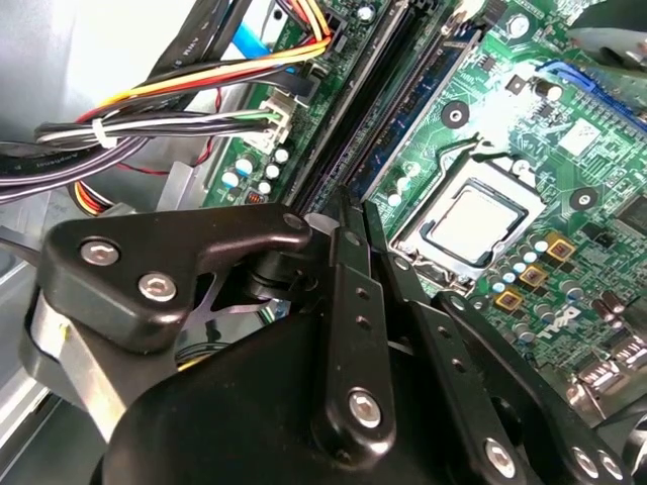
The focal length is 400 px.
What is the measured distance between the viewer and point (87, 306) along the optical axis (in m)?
0.069

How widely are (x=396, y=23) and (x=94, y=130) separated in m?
0.111

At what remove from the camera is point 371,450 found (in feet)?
0.201

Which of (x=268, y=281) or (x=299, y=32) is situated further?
(x=299, y=32)

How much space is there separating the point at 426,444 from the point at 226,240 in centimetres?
6.0

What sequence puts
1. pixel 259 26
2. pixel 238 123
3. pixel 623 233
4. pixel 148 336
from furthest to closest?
pixel 623 233
pixel 259 26
pixel 238 123
pixel 148 336

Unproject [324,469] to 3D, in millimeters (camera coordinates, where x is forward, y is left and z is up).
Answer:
(60, 0, -35)

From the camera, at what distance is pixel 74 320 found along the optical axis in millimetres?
71

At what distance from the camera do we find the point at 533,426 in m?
0.089

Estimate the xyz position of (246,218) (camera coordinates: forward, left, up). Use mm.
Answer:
(107, 20, 5)

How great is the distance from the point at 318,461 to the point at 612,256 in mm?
202

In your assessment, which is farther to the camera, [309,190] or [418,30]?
[309,190]

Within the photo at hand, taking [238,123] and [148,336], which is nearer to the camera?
[148,336]

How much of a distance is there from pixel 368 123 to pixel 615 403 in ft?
0.689

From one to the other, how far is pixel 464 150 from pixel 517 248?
0.058 metres

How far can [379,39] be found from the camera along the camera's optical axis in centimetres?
14.4

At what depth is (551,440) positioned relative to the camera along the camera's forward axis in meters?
0.083

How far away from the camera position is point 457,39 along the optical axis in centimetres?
15.0

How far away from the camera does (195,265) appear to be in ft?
0.274

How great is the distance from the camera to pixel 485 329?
114 mm

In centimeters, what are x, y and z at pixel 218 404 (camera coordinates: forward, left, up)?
(6.2, 1.6, -2.6)

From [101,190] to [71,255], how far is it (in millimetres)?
165

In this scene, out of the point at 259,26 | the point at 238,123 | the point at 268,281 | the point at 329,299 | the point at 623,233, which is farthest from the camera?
the point at 623,233
